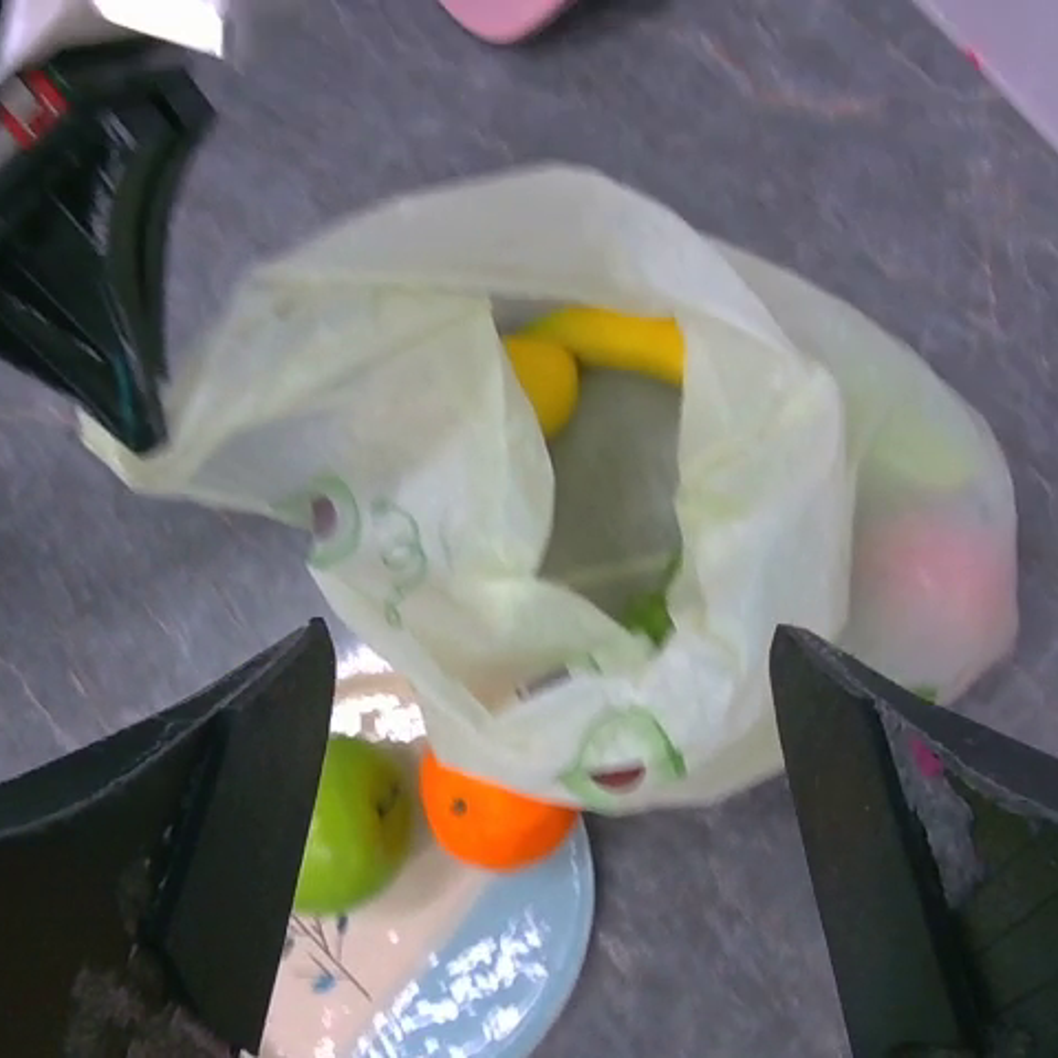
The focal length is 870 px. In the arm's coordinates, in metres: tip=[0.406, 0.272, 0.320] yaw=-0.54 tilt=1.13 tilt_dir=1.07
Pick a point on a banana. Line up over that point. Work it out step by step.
Banana: at (613, 342)
Where the gripper would land: (596, 703)
Error right in the picture ≈ 0.007 m
Error up in the picture ≈ 0.195 m
Picture right, in the arm's axes = (cos(yaw), sin(yaw)) = (cos(-0.54), sin(-0.54)) = (0.858, -0.514)
Picture up, in the arm's axes = (-sin(yaw), cos(yaw)) = (0.514, 0.858)
Move = error right × picture right + error up × picture up = 0.007 × (0.858, -0.514) + 0.195 × (0.514, 0.858) = (0.106, 0.164) m
New position = tip + move = (0.406, 0.272) + (0.106, 0.164) = (0.512, 0.436) m
Distance to move = √(0.106² + 0.164²) = 0.195 m
Already lined up (within 0.02 m)? 0.195 ≥ 0.02, so no
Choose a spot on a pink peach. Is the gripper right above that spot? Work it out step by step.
Pink peach: at (933, 578)
Where the gripper would land: (596, 703)
Error right in the picture ≈ 0.150 m
Error up in the picture ≈ 0.061 m
Picture right, in the arm's axes = (cos(yaw), sin(yaw)) = (cos(-0.54), sin(-0.54)) = (0.858, -0.514)
Picture up, in the arm's axes = (-sin(yaw), cos(yaw)) = (0.514, 0.858)
Move = error right × picture right + error up × picture up = 0.150 × (0.858, -0.514) + 0.061 × (0.514, 0.858) = (0.160, -0.025) m
New position = tip + move = (0.406, 0.272) + (0.160, -0.025) = (0.566, 0.247) m
Distance to move = √(0.160² + (-0.025)²) = 0.162 m
Lined up (within 0.02 m)? 0.162 ≥ 0.02, so no
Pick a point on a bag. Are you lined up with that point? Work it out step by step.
Bag: at (415, 441)
Where the gripper would land: (596, 703)
Error right in the picture ≈ -0.082 m
Error up in the picture ≈ 0.121 m
Picture right, in the arm's axes = (cos(yaw), sin(yaw)) = (cos(-0.54), sin(-0.54)) = (0.858, -0.514)
Picture up, in the arm's axes = (-sin(yaw), cos(yaw)) = (0.514, 0.858)
Move = error right × picture right + error up × picture up = -0.082 × (0.858, -0.514) + 0.121 × (0.514, 0.858) = (-0.008, 0.146) m
New position = tip + move = (0.406, 0.272) + (-0.008, 0.146) = (0.398, 0.418) m
Distance to move = √((-0.008)² + 0.146²) = 0.146 m
Lined up (within 0.02 m)? 0.146 ≥ 0.02, so no
